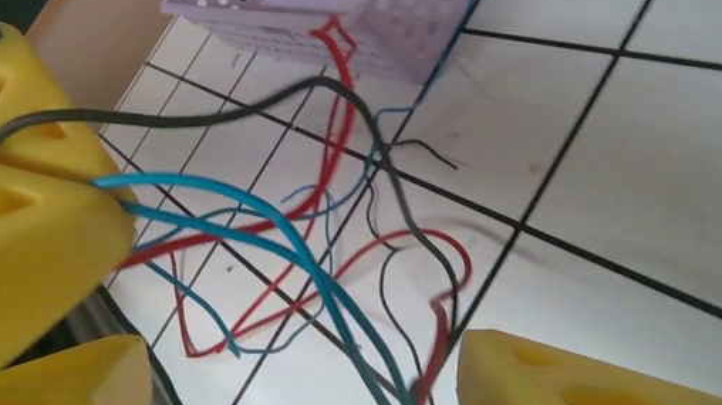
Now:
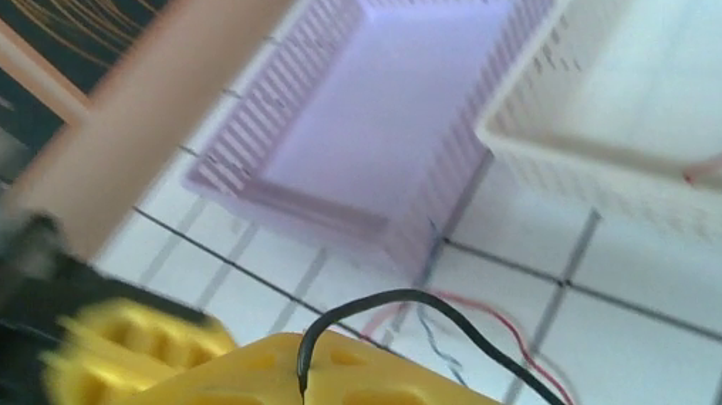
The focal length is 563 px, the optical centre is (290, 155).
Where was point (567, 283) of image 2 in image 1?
[621, 52]
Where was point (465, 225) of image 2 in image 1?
[488, 4]
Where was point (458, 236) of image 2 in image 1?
[478, 20]
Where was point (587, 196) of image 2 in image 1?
out of view
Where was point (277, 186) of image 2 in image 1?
[280, 9]
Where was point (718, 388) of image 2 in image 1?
out of view
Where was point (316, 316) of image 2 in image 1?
[309, 140]
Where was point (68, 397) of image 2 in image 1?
out of view
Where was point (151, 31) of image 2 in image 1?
out of view
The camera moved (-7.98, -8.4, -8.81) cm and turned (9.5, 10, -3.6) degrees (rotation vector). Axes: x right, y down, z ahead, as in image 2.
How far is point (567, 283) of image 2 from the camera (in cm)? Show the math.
Same point in image 1: (621, 52)
Lens distortion: small
Corrected for the turn = (621, 52) rotated by (-9.5, -10, 3.6) degrees = (499, 167)
Parallax in y = 167 − 283 = -116 px
Pixels from centre = 167 − 155 = 12 px
Depth = (focal length × move down − pixels from centre × move ahead) ÷ parallax = (563 × (-8.4) − 12 × (-8.81)) ÷ (-116) = (-4729.2 − (-105.72)) ÷ (-116) = -4623.48 ÷ (-116) = 39.9 cm
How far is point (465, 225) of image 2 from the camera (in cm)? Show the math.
Same point in image 1: (488, 4)
Lens distortion: small
Corrected for the turn = (488, 4) rotated by (-9.5, -10, 3.6) degrees = (385, 114)
Parallax in y = 114 − 225 = -111 px
Pixels from centre = 114 − 155 = -41 px
Depth = (focal length × move down − pixels from centre × move ahead) ÷ parallax = (563 × (-8.4) − (-41) × (-8.81)) ÷ (-111) = (-4729.2 − 361.21) ÷ (-111) = -5090.41 ÷ (-111) = 45.9 cm
